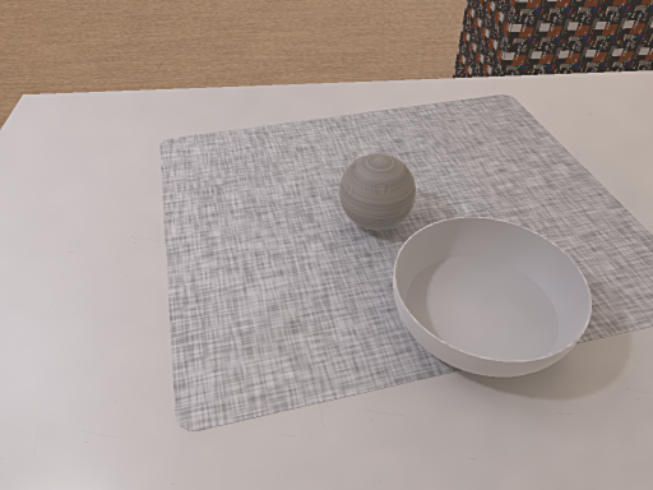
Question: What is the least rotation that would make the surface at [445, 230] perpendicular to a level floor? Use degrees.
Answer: approximately 7 deg

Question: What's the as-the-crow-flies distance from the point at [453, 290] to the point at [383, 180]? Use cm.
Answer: approximately 10.4 cm

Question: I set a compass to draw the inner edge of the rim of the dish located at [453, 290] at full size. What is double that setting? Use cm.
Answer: approximately 13.7 cm

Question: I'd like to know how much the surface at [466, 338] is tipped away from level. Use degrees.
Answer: approximately 0 deg

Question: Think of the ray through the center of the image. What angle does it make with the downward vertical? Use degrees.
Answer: approximately 46 deg

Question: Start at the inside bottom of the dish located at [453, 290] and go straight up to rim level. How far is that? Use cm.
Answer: approximately 3.4 cm

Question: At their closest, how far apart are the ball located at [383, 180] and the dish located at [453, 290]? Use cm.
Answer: approximately 2.7 cm

